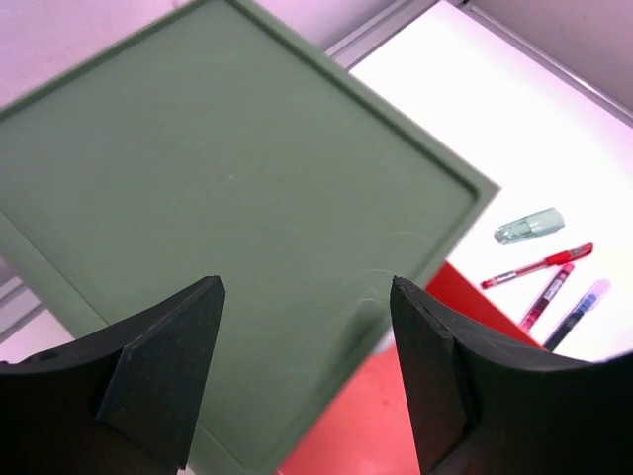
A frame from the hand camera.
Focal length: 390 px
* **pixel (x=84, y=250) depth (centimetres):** 16
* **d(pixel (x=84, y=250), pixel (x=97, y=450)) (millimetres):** 111
